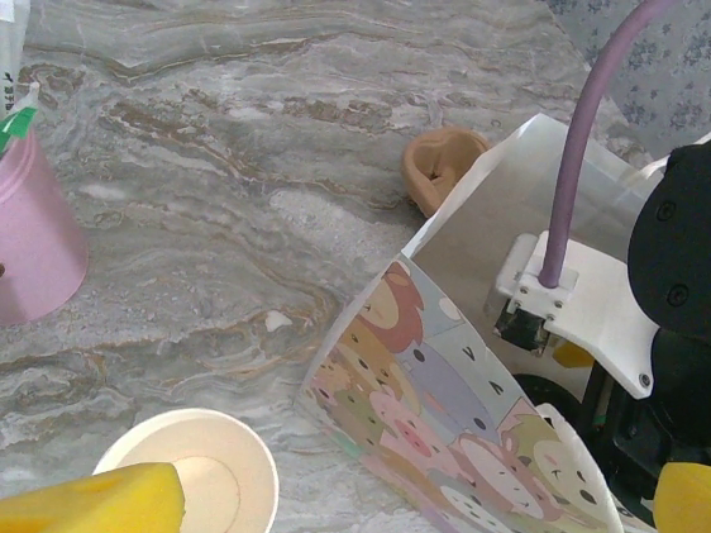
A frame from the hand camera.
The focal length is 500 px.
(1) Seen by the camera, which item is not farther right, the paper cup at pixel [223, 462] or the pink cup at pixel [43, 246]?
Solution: The pink cup
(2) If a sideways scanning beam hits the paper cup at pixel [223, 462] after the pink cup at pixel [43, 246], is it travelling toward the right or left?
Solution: Right
